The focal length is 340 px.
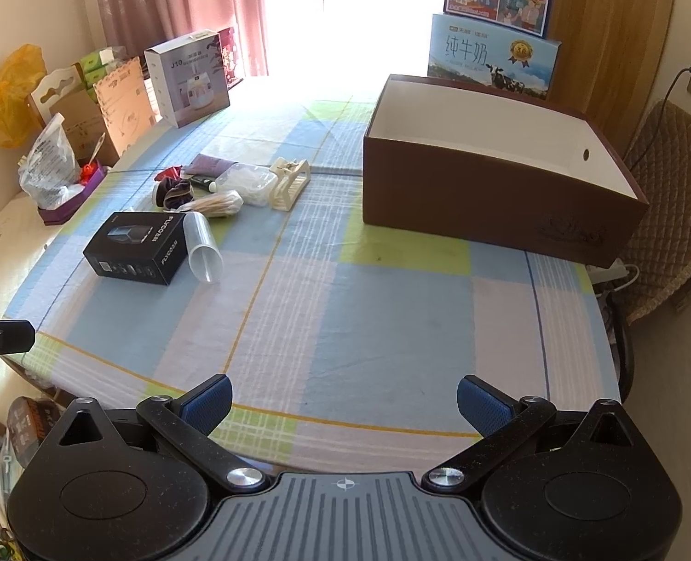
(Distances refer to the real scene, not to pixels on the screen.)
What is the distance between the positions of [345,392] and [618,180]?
17.35 inches

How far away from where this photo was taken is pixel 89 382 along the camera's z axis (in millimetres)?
274

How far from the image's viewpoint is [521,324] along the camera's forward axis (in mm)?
321

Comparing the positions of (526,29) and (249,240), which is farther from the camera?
(526,29)

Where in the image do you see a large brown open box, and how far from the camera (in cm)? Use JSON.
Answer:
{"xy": [493, 193], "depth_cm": 33.7}

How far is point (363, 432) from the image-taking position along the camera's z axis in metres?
0.258

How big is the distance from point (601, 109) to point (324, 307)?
957mm

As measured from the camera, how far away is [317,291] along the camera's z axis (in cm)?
35.2

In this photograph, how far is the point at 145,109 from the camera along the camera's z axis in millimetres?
1269

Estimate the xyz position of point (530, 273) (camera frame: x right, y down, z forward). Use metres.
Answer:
(0.217, -0.010, 0.365)

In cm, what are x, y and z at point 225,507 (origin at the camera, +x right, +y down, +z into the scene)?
(-2.0, 3.8, 4.6)

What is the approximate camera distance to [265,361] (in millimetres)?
300

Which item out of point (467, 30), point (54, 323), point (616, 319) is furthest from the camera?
point (467, 30)

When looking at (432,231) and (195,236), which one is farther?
(432,231)

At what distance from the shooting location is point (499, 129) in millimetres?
499

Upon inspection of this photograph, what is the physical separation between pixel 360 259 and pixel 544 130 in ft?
1.330

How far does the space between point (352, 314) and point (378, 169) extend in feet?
0.504

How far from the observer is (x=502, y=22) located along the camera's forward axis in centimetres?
51.3
